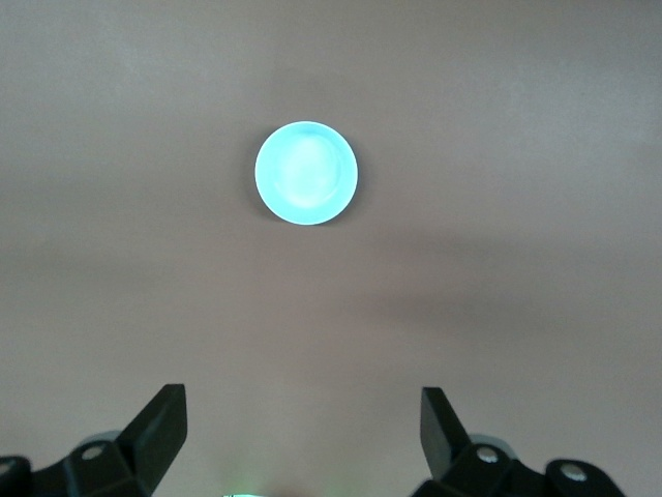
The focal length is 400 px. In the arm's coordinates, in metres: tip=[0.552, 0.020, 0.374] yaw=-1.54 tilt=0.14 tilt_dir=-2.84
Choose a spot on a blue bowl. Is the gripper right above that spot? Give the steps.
Blue bowl: at (306, 173)
Where the gripper would land: (311, 224)
Gap right in the picture ~ -0.005 m
Gap up in the picture ~ 0.067 m
Picture right, in the arm's axes = (cos(yaw), sin(yaw)) = (cos(-1.54), sin(-1.54)) = (0.031, -1.000)
Picture up, in the arm's axes = (-sin(yaw), cos(yaw)) = (1.000, 0.031)
Move = gap right * picture right + gap up * picture up = -0.005 * (0.031, -1.000) + 0.067 * (1.000, 0.031) = (0.067, 0.007) m
New position = tip + move = (0.552, 0.020) + (0.067, 0.007) = (0.619, 0.027) m
Length of the move = sqrt(0.067**2 + 0.007**2) = 0.067 m
Lined up (within 0.02 m)? 0.067 >= 0.02, so no
